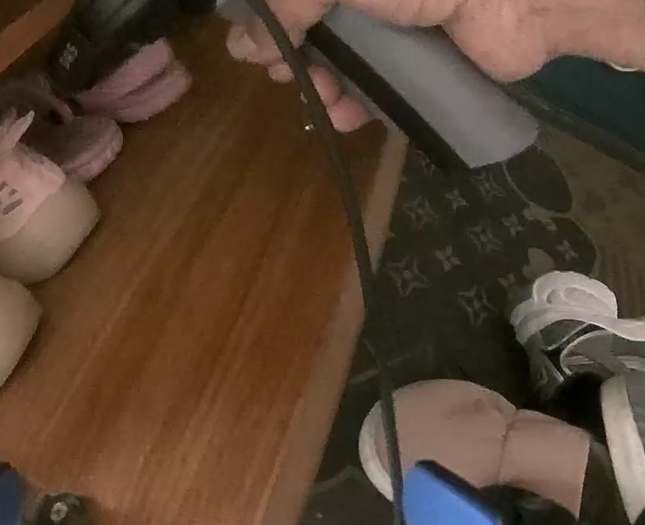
From where this photo was taken, how far away is the surface at column 467, row 291 in inches? Leave out the unit. 21.8
From where this photo was taken, how far away is the wooden bottom shelf near column 200, row 291 in inches? Leave out the unit. 9.1
From where this photo was taken, how far away is the surface at column 102, row 56 in inches? Leave out the unit. 8.2
From where this photo was taken, how far away is the surface at column 370, row 426 in inches? Leave out the unit. 16.8
From where this photo was taken, how far away is the surface at column 54, row 465 in inches? Leave out the unit. 7.0
